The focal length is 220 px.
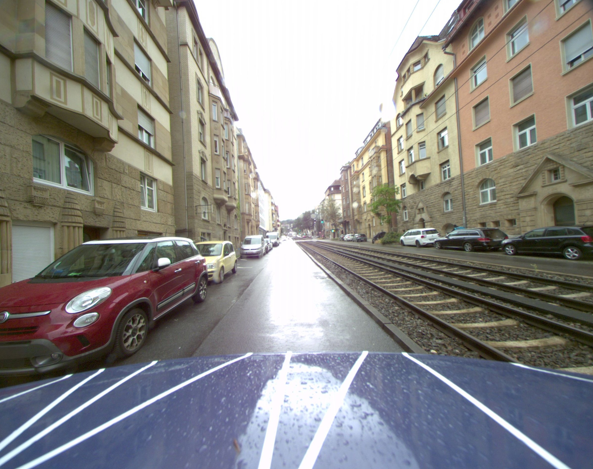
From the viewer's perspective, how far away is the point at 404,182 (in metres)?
31.7

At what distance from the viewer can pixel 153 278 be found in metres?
3.61

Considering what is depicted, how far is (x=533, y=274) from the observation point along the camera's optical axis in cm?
728

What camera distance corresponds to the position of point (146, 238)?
10691 mm

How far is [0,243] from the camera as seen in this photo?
4958mm

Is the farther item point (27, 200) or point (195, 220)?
point (195, 220)

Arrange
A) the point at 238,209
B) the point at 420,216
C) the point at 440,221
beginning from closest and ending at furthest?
the point at 440,221 < the point at 420,216 < the point at 238,209

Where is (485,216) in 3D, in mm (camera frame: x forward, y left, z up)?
(19053, -15489, 1421)

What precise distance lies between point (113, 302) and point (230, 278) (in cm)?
696

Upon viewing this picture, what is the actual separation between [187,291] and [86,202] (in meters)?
5.97

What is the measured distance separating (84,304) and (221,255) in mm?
5770

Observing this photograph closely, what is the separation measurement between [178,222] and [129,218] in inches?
268

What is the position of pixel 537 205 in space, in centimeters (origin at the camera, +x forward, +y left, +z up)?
(1505, -1548, 183)

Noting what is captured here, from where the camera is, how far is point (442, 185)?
23957mm

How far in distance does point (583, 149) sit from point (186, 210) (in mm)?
23920

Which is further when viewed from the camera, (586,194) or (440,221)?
(440,221)

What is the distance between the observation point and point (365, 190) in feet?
159

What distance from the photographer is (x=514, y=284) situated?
22.6 ft

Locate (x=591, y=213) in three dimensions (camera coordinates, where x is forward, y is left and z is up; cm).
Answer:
(1235, -1547, 109)

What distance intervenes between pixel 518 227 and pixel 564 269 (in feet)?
32.6

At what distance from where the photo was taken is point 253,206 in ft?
145

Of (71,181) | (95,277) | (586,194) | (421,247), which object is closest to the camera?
(95,277)

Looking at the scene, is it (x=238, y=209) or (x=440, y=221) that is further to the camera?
(x=238, y=209)
